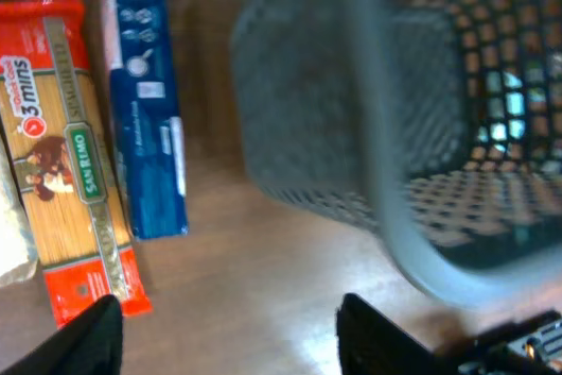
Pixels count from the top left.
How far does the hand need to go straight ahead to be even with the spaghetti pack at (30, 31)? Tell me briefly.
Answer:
Roughly 27.8cm ahead of the tips.
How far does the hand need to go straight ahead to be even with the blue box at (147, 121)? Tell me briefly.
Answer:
Roughly 23.9cm ahead of the tips.
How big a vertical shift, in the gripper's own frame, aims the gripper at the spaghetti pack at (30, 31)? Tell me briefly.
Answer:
Just 6.7cm up.
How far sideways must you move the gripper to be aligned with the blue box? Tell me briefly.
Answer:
For the blue box: 8.5cm left.
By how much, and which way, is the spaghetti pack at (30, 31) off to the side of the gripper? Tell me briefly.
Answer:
Something like 19.6cm left.
